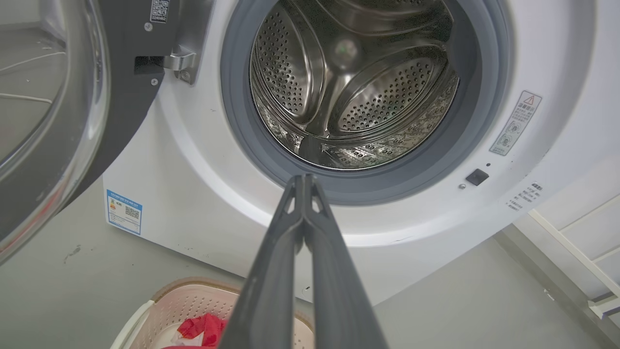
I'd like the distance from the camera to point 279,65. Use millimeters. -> about 651mm
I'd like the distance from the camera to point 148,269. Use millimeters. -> about 485mm
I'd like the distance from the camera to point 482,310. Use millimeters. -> about 862mm
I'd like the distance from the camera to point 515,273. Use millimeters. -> about 1175mm
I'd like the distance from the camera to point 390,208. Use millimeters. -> about 387mm
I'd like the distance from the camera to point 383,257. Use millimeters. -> about 427mm
